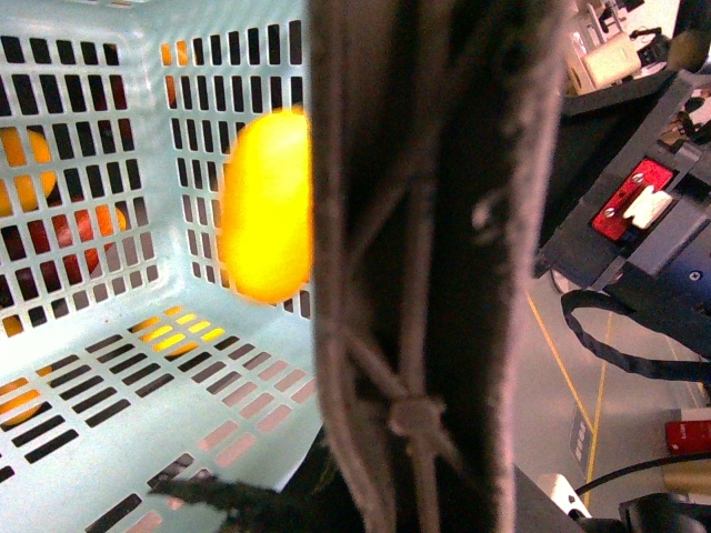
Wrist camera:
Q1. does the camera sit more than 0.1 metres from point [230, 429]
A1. yes

